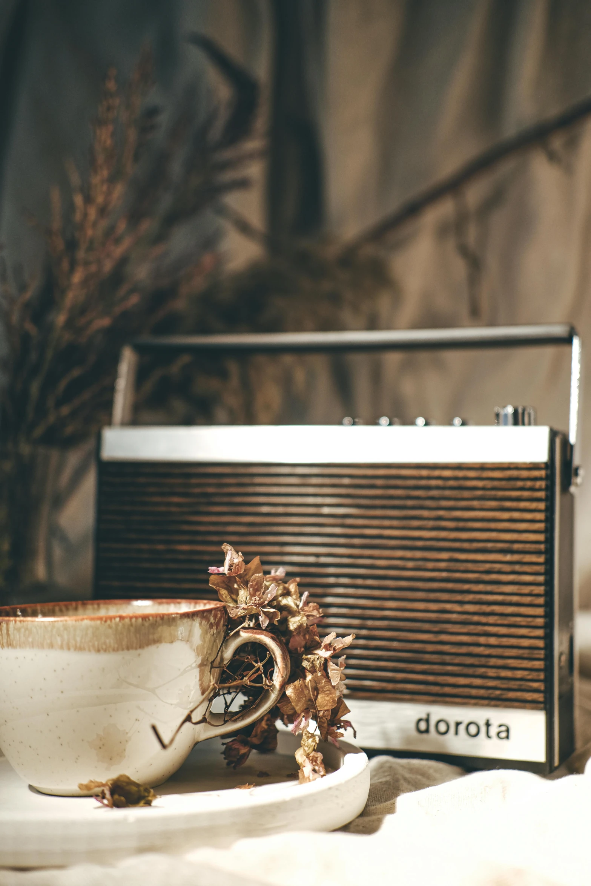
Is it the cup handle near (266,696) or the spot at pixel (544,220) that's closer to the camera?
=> cup handle near (266,696)
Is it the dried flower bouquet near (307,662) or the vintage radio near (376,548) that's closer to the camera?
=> dried flower bouquet
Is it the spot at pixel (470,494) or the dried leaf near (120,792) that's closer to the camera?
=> dried leaf near (120,792)
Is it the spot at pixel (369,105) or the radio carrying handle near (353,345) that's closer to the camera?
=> radio carrying handle near (353,345)
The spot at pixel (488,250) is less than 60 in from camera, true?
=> yes
